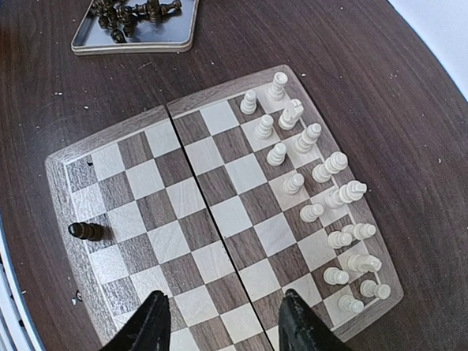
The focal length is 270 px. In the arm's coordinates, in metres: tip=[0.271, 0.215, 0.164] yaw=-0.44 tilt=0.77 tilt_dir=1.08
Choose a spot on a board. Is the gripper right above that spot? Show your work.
Board: at (204, 229)
Spot straight below the gripper: (216, 277)
Error right in the image ≈ -0.011 m
Error up in the image ≈ 0.042 m
Image right, in the arm's axes = (cos(yaw), sin(yaw)) = (cos(-0.44), sin(-0.44)) = (0.905, -0.426)
Image up, in the arm's axes = (-sin(yaw), cos(yaw)) = (0.426, 0.905)
Move = error right * image right + error up * image up = -0.011 * (0.905, -0.426) + 0.042 * (0.426, 0.905) = (0.008, 0.043) m
Goal = tip + move = (0.271, 0.215) + (0.008, 0.043) = (0.279, 0.258) m
Distance to move = sqrt(0.008^2 + 0.043^2) = 0.044 m
Lined up (within 0.02 m)? 0.044 >= 0.02, so no
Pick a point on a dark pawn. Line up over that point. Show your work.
Dark pawn: at (91, 232)
Spot straight below the gripper: (216, 277)
Error right in the image ≈ -0.106 m
Error up in the image ≈ 0.034 m
Image right, in the arm's axes = (cos(yaw), sin(yaw)) = (cos(-0.44), sin(-0.44)) = (0.905, -0.426)
Image up, in the arm's axes = (-sin(yaw), cos(yaw)) = (0.426, 0.905)
Move = error right * image right + error up * image up = -0.106 * (0.905, -0.426) + 0.034 * (0.426, 0.905) = (-0.081, 0.076) m
Goal = tip + move = (0.271, 0.215) + (-0.081, 0.076) = (0.190, 0.291) m
Distance to move = sqrt((-0.081)^2 + 0.076^2) = 0.111 m
Lined up before moving (within 0.02 m)? 0.111 >= 0.02, so no
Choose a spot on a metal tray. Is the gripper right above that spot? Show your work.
Metal tray: at (169, 35)
Spot straight below the gripper: (216, 277)
Error right in the image ≈ -0.059 m
Error up in the image ≈ 0.286 m
Image right, in the arm's axes = (cos(yaw), sin(yaw)) = (cos(-0.44), sin(-0.44)) = (0.905, -0.426)
Image up, in the arm's axes = (-sin(yaw), cos(yaw)) = (0.426, 0.905)
Move = error right * image right + error up * image up = -0.059 * (0.905, -0.426) + 0.286 * (0.426, 0.905) = (0.068, 0.284) m
Goal = tip + move = (0.271, 0.215) + (0.068, 0.284) = (0.339, 0.499) m
Distance to move = sqrt(0.068^2 + 0.284^2) = 0.292 m
Lined up (within 0.02 m)? 0.292 >= 0.02, so no
